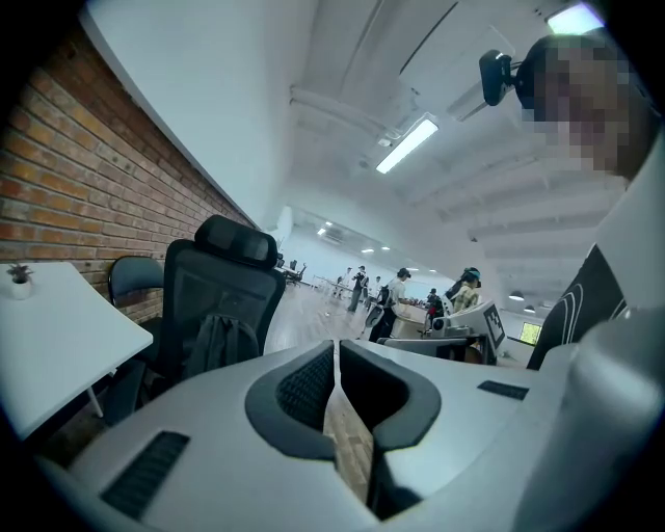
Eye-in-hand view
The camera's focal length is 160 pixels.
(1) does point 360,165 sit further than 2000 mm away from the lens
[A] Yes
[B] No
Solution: [A] Yes
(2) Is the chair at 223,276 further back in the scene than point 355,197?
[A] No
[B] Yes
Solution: [A] No
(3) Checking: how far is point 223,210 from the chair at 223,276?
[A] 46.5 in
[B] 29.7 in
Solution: [A] 46.5 in
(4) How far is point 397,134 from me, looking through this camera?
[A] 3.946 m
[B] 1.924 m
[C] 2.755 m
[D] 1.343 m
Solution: [D] 1.343 m
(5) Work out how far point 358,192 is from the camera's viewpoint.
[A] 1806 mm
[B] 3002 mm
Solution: [B] 3002 mm
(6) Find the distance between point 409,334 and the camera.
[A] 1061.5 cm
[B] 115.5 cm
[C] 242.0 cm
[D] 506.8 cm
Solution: [C] 242.0 cm
